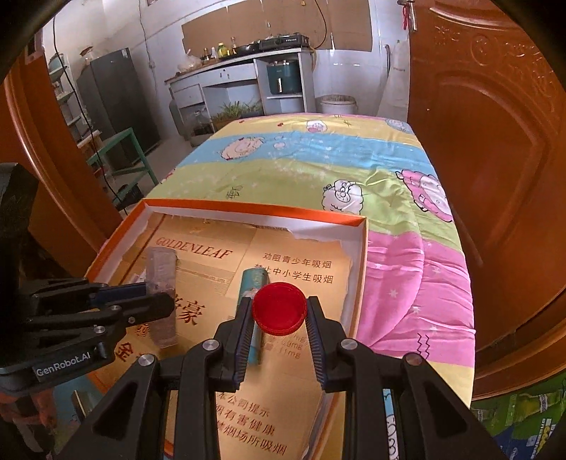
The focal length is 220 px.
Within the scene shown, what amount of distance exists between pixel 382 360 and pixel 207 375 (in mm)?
66

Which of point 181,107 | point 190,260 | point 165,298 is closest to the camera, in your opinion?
point 165,298

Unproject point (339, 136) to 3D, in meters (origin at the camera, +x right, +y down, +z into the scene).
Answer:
(0.113, -0.212, 0.368)

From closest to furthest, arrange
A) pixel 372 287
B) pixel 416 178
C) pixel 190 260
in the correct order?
1. pixel 372 287
2. pixel 190 260
3. pixel 416 178

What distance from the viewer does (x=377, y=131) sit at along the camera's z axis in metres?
0.38

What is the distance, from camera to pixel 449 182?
0.51 m

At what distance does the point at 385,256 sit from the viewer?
189 mm

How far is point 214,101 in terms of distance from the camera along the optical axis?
1535mm

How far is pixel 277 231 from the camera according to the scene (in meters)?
0.23

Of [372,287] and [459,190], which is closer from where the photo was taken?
[372,287]

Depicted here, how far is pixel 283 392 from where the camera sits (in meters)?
0.13

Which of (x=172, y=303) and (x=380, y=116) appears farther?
(x=380, y=116)

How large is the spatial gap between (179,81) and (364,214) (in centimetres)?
196.5

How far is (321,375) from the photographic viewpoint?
0.07 meters

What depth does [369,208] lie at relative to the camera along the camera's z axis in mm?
233

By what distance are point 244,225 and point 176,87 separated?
194.9cm

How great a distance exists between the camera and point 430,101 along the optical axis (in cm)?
48.1

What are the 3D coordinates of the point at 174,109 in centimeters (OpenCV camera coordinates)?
(-110.1, -141.7, 171.0)

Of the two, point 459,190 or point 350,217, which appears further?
point 459,190

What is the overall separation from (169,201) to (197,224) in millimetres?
52

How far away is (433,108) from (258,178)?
0.68 m

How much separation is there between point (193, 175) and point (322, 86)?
177.3 cm

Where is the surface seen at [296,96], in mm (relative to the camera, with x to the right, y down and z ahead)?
(119, -1144, 1357)
